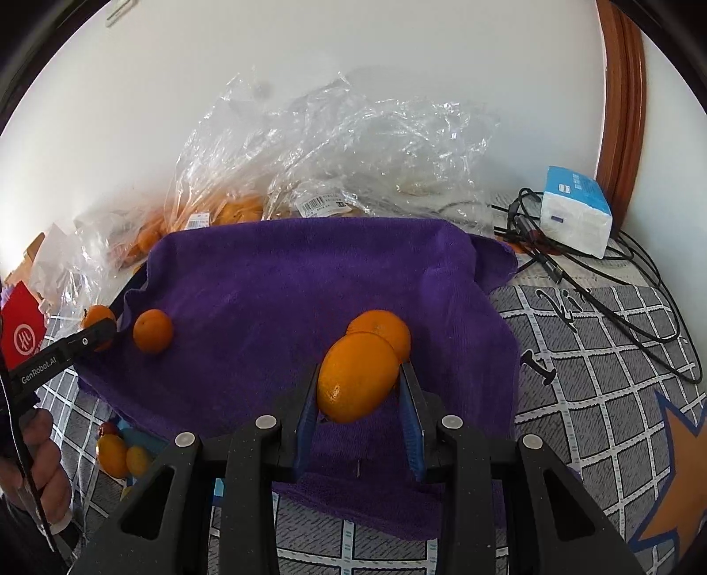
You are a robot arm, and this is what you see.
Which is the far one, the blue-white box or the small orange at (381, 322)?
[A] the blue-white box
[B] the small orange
A
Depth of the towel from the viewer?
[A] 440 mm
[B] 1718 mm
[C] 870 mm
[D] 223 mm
D
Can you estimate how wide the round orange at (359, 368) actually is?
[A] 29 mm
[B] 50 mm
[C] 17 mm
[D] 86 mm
A
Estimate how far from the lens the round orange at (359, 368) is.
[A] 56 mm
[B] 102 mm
B
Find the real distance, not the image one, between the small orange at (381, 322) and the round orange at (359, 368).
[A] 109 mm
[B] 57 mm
B
